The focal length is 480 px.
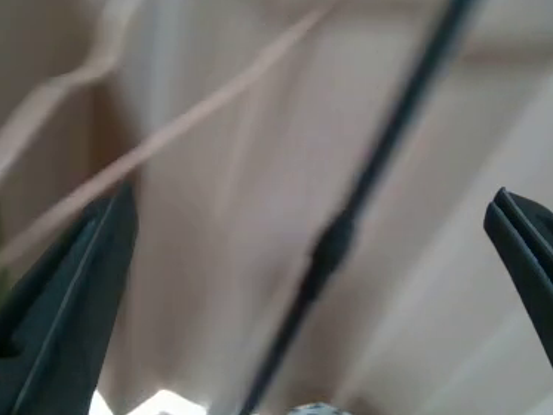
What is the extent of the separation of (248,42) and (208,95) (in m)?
0.08

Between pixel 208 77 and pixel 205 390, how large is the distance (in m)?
0.73

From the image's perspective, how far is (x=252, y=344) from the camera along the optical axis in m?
0.91

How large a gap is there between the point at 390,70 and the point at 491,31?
0.11 m

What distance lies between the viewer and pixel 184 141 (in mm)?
597

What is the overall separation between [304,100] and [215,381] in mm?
676

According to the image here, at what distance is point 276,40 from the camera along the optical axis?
1.667ft

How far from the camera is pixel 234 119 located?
0.57m

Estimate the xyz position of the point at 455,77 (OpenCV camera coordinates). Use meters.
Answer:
(0.198, -0.143, 0.536)

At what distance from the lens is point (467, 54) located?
0.52 m

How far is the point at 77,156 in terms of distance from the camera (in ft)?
2.02

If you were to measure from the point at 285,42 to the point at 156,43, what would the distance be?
136 millimetres

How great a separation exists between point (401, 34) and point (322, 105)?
0.11m

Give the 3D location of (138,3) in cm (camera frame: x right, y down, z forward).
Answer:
(-13.7, -20.2, 48.4)

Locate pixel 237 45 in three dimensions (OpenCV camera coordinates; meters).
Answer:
(-0.041, -0.170, 0.512)

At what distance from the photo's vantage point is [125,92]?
21.85 inches

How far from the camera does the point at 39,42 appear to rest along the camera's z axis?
1.681ft

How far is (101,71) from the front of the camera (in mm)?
538
